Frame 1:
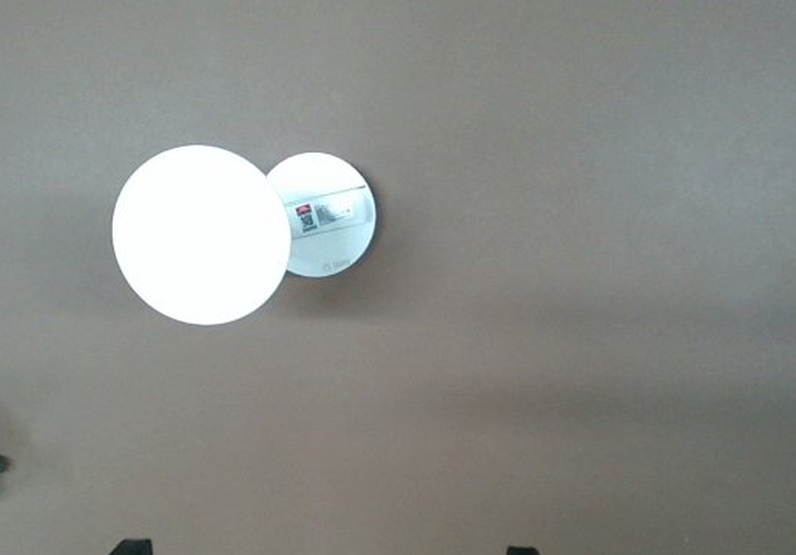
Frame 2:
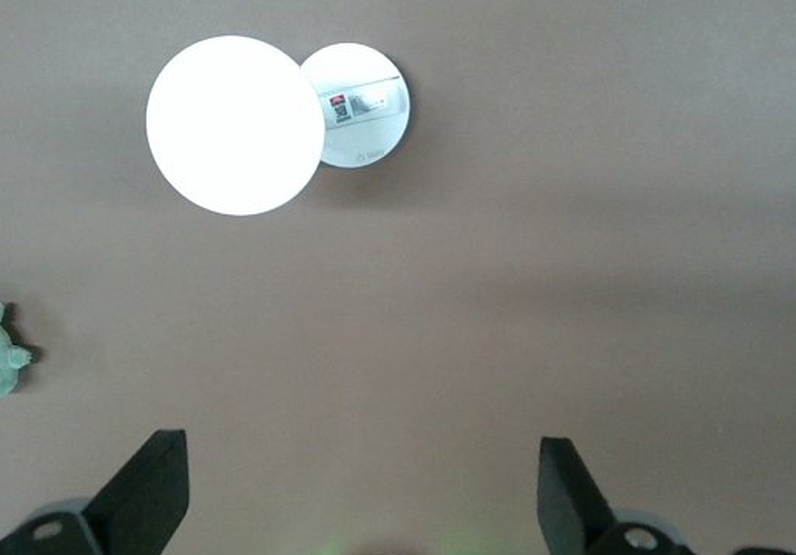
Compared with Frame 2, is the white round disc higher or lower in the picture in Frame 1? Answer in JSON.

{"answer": "lower"}

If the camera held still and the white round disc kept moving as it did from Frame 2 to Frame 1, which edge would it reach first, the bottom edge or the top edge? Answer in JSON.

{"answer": "the bottom edge"}

